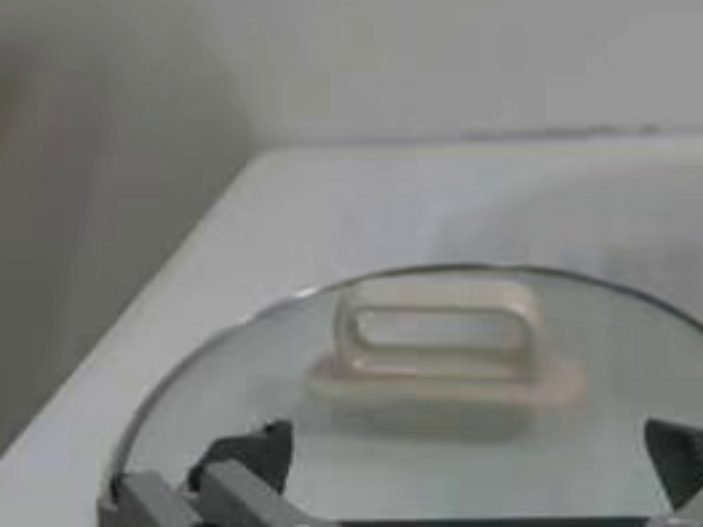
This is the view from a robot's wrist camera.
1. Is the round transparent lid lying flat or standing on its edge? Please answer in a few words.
Lying flat
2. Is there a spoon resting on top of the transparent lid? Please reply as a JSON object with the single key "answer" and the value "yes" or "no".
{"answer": "no"}
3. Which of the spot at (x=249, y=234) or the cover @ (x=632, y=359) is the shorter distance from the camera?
the cover @ (x=632, y=359)
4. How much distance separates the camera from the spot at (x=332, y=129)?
approx. 728 mm
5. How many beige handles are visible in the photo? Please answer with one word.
One
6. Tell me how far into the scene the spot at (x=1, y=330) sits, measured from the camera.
approx. 888 mm
